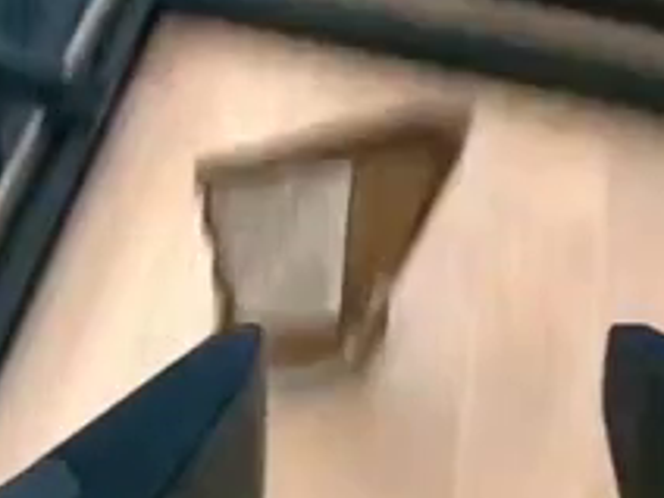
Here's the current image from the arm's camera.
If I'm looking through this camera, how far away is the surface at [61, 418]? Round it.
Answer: Approximately 0.34 meters
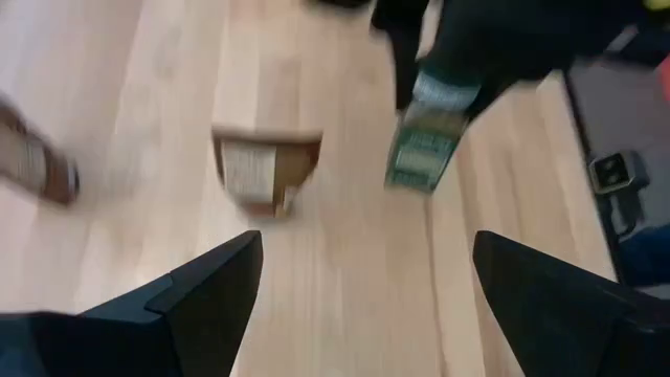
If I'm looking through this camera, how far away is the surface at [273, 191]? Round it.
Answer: Approximately 0.29 meters
